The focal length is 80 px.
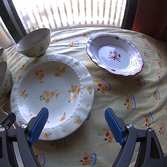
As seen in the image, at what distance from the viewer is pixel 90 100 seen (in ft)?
0.502

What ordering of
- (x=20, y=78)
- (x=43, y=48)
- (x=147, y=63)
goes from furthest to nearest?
(x=147, y=63) → (x=43, y=48) → (x=20, y=78)

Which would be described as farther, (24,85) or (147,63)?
(147,63)

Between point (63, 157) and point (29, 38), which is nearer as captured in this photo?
point (63, 157)

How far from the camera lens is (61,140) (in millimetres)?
145

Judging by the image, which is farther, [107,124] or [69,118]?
[107,124]

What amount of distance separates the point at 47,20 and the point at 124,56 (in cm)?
52.1

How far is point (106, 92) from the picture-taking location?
19.2 cm

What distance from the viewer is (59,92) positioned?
0.189 meters

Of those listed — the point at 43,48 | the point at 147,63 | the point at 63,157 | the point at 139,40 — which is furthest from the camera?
the point at 139,40

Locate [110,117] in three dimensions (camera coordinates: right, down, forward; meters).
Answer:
(0.035, 0.042, 0.096)

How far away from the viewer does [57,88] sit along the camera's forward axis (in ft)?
0.637

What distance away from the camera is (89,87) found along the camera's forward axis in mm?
165

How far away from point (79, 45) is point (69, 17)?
1.155 feet

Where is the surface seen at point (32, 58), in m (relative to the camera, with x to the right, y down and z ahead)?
(-0.177, -0.091, 0.250)

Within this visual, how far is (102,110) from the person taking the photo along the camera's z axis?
17.6cm

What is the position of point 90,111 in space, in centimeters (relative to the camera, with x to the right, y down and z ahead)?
(1.6, 6.1, 17.4)

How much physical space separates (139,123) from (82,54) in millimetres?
251

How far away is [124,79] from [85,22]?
492 millimetres

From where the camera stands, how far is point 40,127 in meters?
0.079

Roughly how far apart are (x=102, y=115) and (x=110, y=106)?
2.8 cm

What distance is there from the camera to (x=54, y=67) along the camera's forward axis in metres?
0.205

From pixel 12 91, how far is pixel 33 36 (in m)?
0.208
